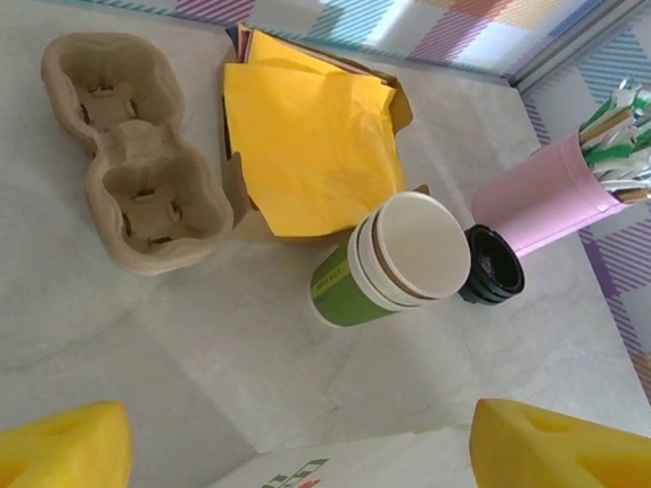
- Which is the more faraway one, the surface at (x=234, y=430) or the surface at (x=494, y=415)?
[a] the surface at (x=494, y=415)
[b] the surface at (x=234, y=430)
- [b] the surface at (x=234, y=430)
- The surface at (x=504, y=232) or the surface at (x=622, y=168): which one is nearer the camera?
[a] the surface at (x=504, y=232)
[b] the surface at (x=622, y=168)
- [b] the surface at (x=622, y=168)
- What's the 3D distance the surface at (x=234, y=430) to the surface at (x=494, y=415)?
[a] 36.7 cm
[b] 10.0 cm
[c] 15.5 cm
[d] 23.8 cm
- [a] 36.7 cm
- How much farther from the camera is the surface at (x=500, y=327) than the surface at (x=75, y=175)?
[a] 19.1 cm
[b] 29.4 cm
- [a] 19.1 cm
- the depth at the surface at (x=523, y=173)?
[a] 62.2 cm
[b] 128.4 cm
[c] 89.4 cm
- [a] 62.2 cm
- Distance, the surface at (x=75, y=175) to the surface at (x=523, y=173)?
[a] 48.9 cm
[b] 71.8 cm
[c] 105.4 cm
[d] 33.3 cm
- [a] 48.9 cm
